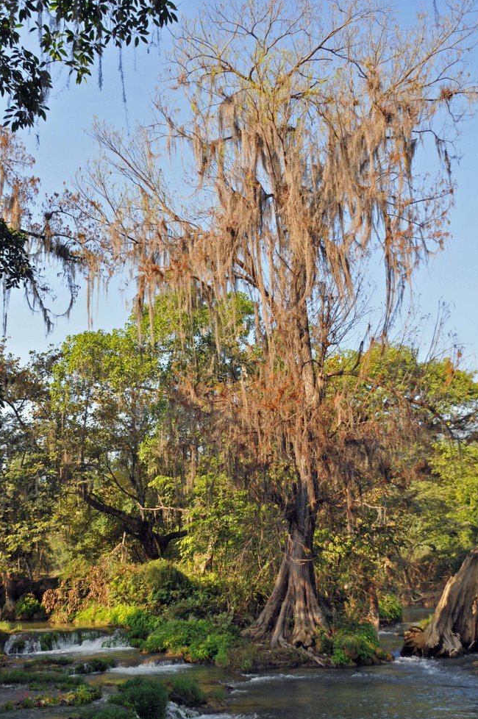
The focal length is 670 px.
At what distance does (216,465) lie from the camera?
1958 centimetres

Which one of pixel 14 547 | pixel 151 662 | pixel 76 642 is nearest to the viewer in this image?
pixel 151 662

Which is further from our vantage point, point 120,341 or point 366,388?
point 120,341

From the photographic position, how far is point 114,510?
90.7 ft

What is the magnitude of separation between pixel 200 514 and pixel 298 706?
9018mm

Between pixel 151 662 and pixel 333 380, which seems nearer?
pixel 151 662

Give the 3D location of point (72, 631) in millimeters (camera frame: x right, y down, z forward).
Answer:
(-5262, 8585, 21326)

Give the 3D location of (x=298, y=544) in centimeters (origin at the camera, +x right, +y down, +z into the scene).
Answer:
(161, 504, 1837)

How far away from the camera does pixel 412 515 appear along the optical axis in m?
26.4

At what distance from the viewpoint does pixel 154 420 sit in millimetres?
27332

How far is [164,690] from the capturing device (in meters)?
11.3

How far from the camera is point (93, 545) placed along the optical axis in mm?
28941

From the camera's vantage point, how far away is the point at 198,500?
21.4 m

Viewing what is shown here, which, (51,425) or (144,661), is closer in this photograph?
(144,661)

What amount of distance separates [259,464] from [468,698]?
7.25m

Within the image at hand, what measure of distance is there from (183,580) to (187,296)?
34.1ft

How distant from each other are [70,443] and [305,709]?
15656mm

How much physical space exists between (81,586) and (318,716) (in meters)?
16.7

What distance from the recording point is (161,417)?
25688mm

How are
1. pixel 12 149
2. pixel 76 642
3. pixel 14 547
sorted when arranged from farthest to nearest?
pixel 14 547
pixel 76 642
pixel 12 149

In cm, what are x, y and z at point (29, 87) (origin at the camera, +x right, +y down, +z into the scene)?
(-276, -358, 888)

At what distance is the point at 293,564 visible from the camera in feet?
60.4

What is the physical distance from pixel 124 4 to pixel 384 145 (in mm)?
10895
